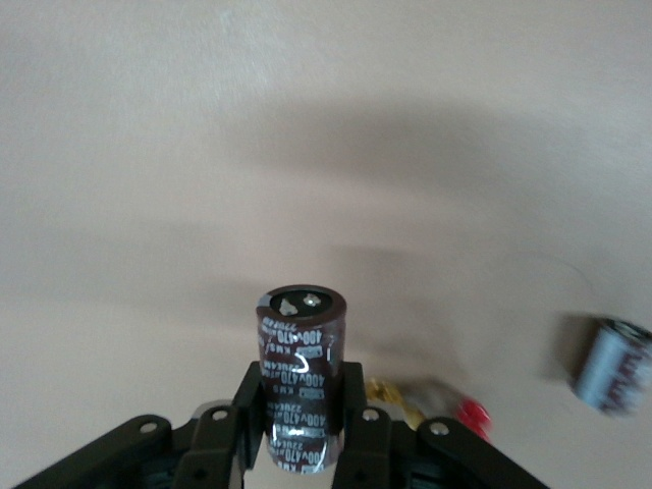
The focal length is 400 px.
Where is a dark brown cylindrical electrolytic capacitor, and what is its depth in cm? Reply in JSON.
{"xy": [302, 328], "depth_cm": 12.1}
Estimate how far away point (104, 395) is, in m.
0.252
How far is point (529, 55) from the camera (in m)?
0.185
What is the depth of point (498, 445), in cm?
26.0
